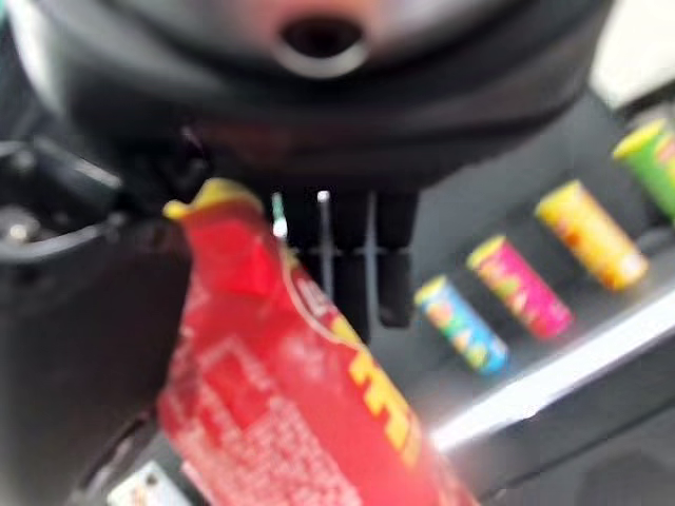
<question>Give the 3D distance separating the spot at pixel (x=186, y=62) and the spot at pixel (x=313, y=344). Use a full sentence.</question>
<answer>The spot at pixel (x=313, y=344) lies at a distance from the spot at pixel (x=186, y=62) of about 6.6 centimeters.</answer>
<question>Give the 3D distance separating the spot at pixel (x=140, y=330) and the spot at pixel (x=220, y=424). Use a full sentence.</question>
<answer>The spot at pixel (x=220, y=424) lies at a distance from the spot at pixel (x=140, y=330) of about 3.2 centimeters.</answer>
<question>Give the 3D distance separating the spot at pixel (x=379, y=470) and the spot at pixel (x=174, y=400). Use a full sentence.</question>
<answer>The spot at pixel (x=174, y=400) lies at a distance from the spot at pixel (x=379, y=470) of about 5.8 centimeters.</answer>
